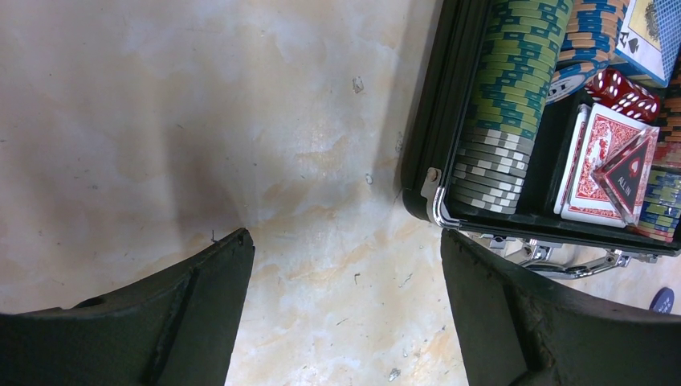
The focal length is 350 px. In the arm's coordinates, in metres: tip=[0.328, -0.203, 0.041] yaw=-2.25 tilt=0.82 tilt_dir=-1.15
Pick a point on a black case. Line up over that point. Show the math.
Black case: at (535, 224)
Going straight down, the gripper lands at: (322, 223)
Error right in the image ≈ 0.112 m
Error up in the image ≈ -0.003 m
Image right, in the arm's axes = (cos(yaw), sin(yaw)) = (cos(-2.25), sin(-2.25)) = (-0.628, -0.778)
Image up, in the arm's axes = (-sin(yaw), cos(yaw)) = (0.778, -0.628)
Move = error right × image right + error up × image up = 0.112 × (-0.628, -0.778) + (-0.003) × (0.778, -0.628) = (-0.073, -0.085) m
Goal = tip + move = (0.328, -0.203) + (-0.073, -0.085) = (0.255, -0.288) m
Length of the move = √((-0.073)² + (-0.085)²) = 0.112 m
Already lined up (within 0.02 m)? 0.112 ≥ 0.02, so no
